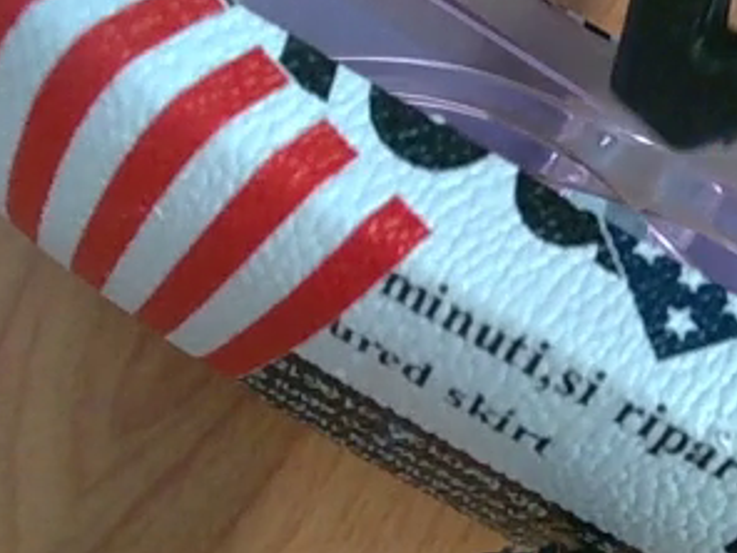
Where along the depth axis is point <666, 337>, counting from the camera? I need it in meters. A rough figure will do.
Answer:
0.07 meters.
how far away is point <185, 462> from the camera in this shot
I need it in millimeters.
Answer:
144 millimeters.
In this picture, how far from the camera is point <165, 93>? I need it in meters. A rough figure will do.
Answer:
0.07 meters.
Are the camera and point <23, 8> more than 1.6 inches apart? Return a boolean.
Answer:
True
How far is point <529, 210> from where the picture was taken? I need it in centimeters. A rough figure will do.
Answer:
7 centimeters.
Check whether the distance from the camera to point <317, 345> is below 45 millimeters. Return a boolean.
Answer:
False
